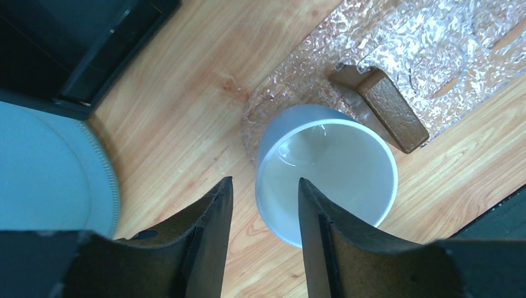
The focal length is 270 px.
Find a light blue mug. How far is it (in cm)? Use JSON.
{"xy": [329, 174], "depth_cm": 22.5}
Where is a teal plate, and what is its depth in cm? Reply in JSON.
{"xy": [43, 168], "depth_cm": 24.3}
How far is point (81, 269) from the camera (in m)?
0.032
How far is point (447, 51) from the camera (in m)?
0.165
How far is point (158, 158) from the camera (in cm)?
25.5
